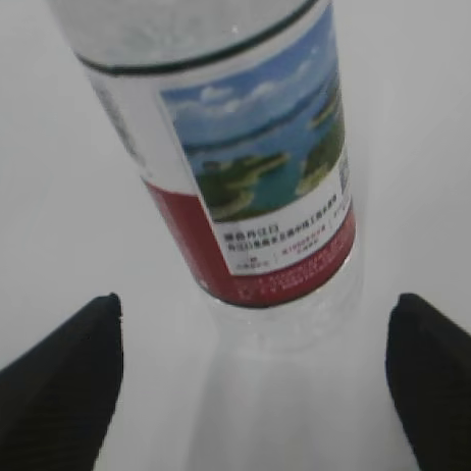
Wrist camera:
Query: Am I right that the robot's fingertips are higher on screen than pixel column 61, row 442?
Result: yes
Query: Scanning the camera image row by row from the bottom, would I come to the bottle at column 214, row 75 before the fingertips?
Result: no
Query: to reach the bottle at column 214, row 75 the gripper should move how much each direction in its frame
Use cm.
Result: 0.7 cm to the left, 5.5 cm up, 0.6 cm forward
